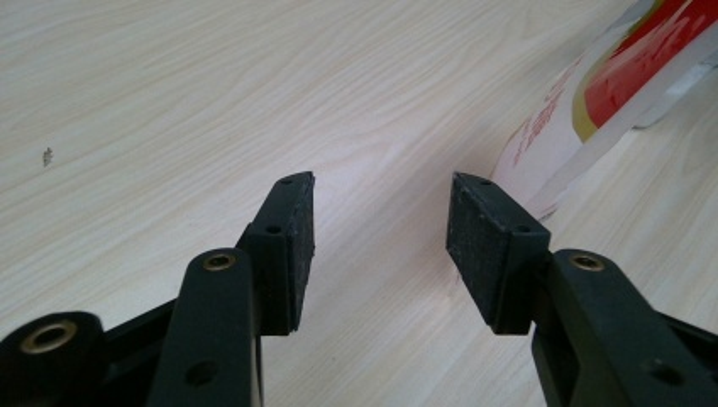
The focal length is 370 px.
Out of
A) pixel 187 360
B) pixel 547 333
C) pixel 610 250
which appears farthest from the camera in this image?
pixel 610 250

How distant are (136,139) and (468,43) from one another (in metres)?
0.296

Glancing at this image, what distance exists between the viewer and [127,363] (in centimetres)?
6.2

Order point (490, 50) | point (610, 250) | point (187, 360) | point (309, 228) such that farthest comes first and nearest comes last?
point (490, 50) → point (610, 250) → point (309, 228) → point (187, 360)

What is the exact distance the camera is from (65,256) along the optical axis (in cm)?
21.3

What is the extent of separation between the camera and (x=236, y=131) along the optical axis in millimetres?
270

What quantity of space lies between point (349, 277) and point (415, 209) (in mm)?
66

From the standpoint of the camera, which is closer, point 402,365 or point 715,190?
point 402,365

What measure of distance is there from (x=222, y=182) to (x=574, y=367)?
0.228m

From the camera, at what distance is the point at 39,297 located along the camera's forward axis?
0.657 ft

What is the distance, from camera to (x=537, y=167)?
0.423ft

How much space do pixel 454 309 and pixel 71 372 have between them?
0.638 feet

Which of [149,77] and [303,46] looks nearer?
[149,77]

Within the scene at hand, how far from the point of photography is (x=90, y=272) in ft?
0.687

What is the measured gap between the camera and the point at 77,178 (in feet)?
0.785

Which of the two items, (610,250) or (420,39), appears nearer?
(610,250)

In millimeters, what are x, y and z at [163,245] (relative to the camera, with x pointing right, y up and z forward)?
(-118, -25, 221)

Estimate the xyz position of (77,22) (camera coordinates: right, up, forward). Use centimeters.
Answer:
(-24.4, 15.6, 31.6)

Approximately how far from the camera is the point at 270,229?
0.083 m

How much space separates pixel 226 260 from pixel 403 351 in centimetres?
15.3

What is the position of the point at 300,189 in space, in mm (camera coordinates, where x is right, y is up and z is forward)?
(-16, 4, 103)

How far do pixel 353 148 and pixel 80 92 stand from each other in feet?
0.695

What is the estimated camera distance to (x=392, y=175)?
0.261 m
